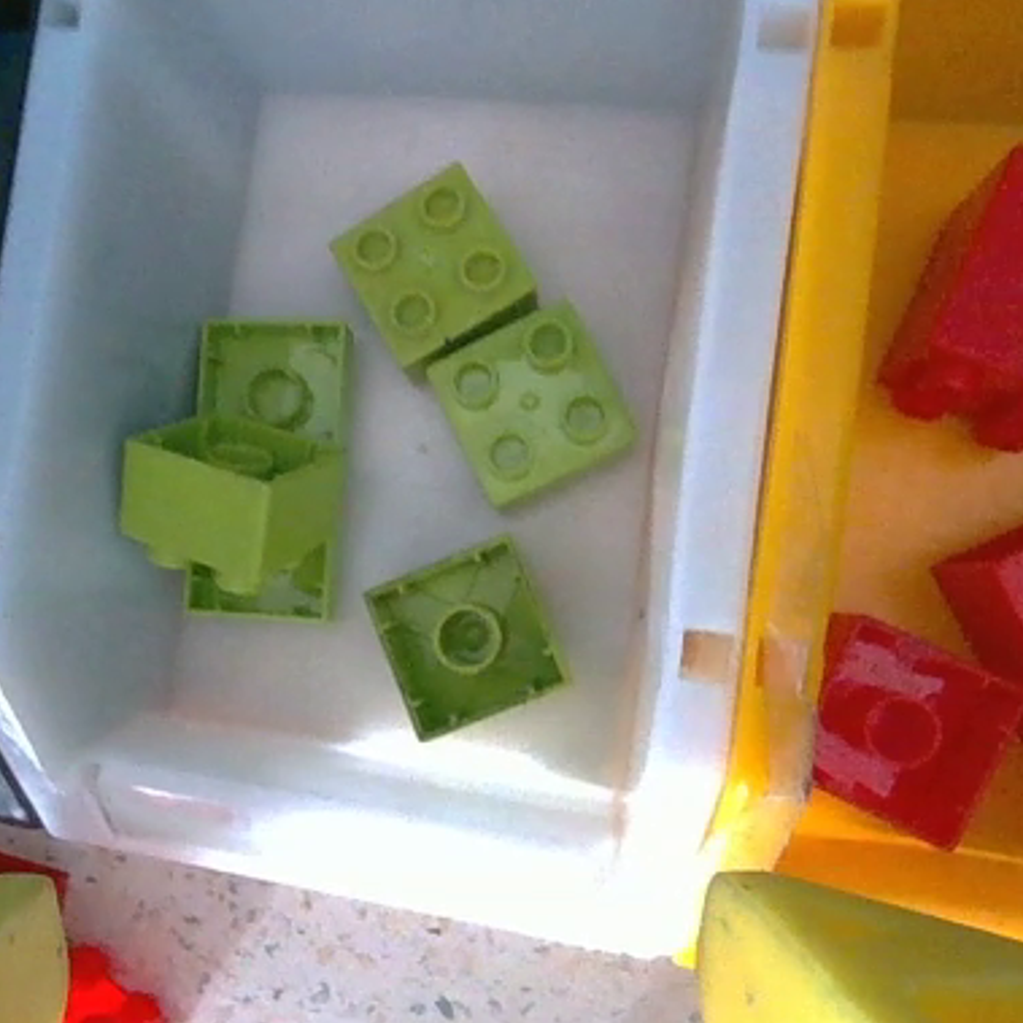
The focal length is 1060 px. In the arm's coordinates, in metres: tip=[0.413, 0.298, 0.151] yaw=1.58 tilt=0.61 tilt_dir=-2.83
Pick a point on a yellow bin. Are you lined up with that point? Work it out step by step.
Yellow bin: pixel (1002, 12)
Where the gripper would land if it went straight down: (489, 794)
Error right in the picture ~ 0.089 m
Error up in the picture ~ 0.129 m
Picture right, in the arm's axes = (cos(yaw), sin(yaw)) = (cos(1.58), sin(1.58)) = (-0.009, 1.000)
Picture up, in the arm's axes = (-sin(yaw), cos(yaw)) = (-1.000, -0.009)
Move = error right * picture right + error up * picture up = 0.089 * (-0.009, 1.000) + 0.129 * (-1.000, -0.009) = (-0.130, 0.088) m
New position = tip + move = (0.413, 0.298) + (-0.130, 0.088) = (0.283, 0.386) m
Distance to move = sqrt((-0.130)**2 + 0.088**2) = 0.157 m
Lined up (within 0.02 m)? 0.157 >= 0.02, so no
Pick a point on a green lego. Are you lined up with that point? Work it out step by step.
Green lego: pixel (471, 646)
Where the gripper would land if it went straight down: (489, 794)
Error right in the picture ~ -0.005 m
Error up in the picture ~ 0.027 m
Picture right, in the arm's axes = (cos(yaw), sin(yaw)) = (cos(1.58), sin(1.58)) = (-0.009, 1.000)
Picture up, in the arm's axes = (-sin(yaw), cos(yaw)) = (-1.000, -0.009)
Move = error right * picture right + error up * picture up = -0.005 * (-0.009, 1.000) + 0.027 * (-1.000, -0.009) = (-0.027, -0.005) m
New position = tip + move = (0.413, 0.298) + (-0.027, -0.005) = (0.386, 0.293) m
Distance to move = sqrt((-0.027)**2 + (-0.005)**2) = 0.027 m
Lined up (within 0.02 m)? 0.027 >= 0.02, so no
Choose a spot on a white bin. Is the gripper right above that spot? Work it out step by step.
White bin: pixel (265, 52)
Where the gripper would land if it went straight down: (489, 794)
Error right in the picture ~ -0.045 m
Error up in the picture ~ 0.153 m
Picture right, in the arm's axes = (cos(yaw), sin(yaw)) = (cos(1.58), sin(1.58)) = (-0.009, 1.000)
Picture up, in the arm's axes = (-sin(yaw), cos(yaw)) = (-1.000, -0.009)
Move = error right * picture right + error up * picture up = -0.045 * (-0.009, 1.000) + 0.153 * (-1.000, -0.009) = (-0.153, -0.046) m
New position = tip + move = (0.413, 0.298) + (-0.153, -0.046) = (0.260, 0.252) m
Distance to move = sqrt((-0.153)**2 + (-0.046)**2) = 0.160 m
Lined up (within 0.02 m)? 0.160 >= 0.02, so no
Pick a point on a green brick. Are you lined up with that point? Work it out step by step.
Green brick: pixel (530, 398)
Where the gripper would land if it went straight down: (489, 794)
Error right in the picture ~ 0.009 m
Error up in the picture ~ 0.075 m
Picture right, in the arm's axes = (cos(yaw), sin(yaw)) = (cos(1.58), sin(1.58)) = (-0.009, 1.000)
Picture up, in the arm's axes = (-sin(yaw), cos(yaw)) = (-1.000, -0.009)
Move = error right * picture right + error up * picture up = 0.009 * (-0.009, 1.000) + 0.075 * (-1.000, -0.009) = (-0.075, 0.008) m
New position = tip + move = (0.413, 0.298) + (-0.075, 0.008) = (0.338, 0.306) m
Distance to move = sqrt((-0.075)**2 + 0.008**2) = 0.075 m
Lined up (within 0.02 m)? 0.075 >= 0.02, so no
